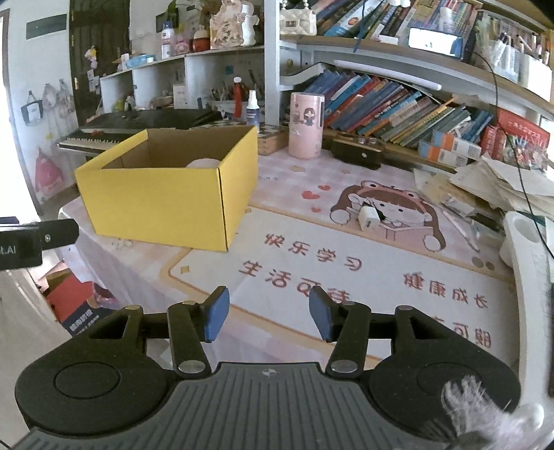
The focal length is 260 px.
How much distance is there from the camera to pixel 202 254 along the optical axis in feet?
1.105

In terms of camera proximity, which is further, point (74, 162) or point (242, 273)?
point (74, 162)

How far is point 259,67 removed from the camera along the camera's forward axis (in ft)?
3.065

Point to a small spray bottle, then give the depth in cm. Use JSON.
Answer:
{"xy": [253, 111], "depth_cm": 61.4}

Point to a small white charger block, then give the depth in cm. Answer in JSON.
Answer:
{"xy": [368, 218], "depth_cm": 36.7}

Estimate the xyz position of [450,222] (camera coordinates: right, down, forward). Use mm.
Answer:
(349, -15, 407)

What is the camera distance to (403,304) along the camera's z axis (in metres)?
0.265

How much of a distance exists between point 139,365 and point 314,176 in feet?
1.731

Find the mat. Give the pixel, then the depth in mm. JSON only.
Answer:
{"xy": [346, 270], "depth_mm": 313}

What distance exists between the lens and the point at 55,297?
2.596 ft

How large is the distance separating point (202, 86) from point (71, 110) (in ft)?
6.447

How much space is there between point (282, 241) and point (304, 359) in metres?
0.177

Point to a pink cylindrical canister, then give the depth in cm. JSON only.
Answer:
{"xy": [305, 125], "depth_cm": 58.0}

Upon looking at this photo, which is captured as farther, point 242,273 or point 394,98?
point 394,98

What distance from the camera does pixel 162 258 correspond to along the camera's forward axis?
0.328 meters

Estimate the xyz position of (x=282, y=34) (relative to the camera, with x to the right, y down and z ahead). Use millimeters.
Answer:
(41, -564, 588)

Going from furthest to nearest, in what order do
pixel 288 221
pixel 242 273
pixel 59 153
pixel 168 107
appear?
pixel 59 153 → pixel 168 107 → pixel 288 221 → pixel 242 273

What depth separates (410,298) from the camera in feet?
0.890

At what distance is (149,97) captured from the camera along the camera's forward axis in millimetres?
1128

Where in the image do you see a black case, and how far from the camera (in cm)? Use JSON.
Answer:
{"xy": [357, 149], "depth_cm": 58.9}

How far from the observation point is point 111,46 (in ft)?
4.101

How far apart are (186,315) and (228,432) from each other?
0.051 meters
